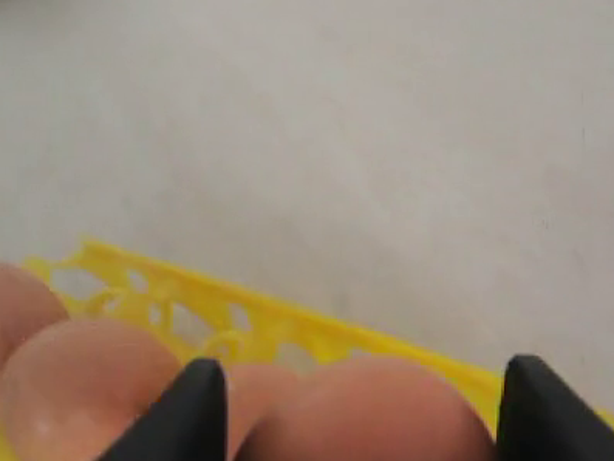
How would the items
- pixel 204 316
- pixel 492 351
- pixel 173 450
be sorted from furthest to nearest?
pixel 204 316
pixel 492 351
pixel 173 450

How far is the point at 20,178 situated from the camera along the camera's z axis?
0.393 metres

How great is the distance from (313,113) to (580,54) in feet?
0.412

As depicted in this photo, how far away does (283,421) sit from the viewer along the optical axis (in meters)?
0.109

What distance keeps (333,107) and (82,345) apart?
199 millimetres

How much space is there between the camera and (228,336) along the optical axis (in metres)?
0.264

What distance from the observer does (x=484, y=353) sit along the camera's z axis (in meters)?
0.239

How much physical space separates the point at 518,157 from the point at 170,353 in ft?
0.537

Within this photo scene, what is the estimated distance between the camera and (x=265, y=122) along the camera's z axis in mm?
367

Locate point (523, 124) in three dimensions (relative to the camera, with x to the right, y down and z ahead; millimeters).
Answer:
(91, -44, 312)

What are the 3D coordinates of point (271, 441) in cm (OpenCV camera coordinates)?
(-0.5, 2.9, 10.7)

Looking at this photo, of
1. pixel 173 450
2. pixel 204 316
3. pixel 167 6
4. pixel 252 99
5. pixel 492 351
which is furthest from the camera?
pixel 167 6

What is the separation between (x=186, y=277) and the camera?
0.973 feet

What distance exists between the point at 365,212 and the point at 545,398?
205mm

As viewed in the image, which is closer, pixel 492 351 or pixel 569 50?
pixel 492 351

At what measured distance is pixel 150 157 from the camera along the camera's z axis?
14.71 inches

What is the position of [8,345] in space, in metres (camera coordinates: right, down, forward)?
(-0.083, 0.032, 0.224)

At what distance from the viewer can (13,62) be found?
496 mm

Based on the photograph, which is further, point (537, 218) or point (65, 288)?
point (65, 288)

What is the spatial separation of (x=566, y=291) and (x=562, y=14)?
0.174m

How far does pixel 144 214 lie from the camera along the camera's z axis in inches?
13.51

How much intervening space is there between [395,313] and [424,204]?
5.4 cm

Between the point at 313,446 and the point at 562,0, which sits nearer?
the point at 313,446
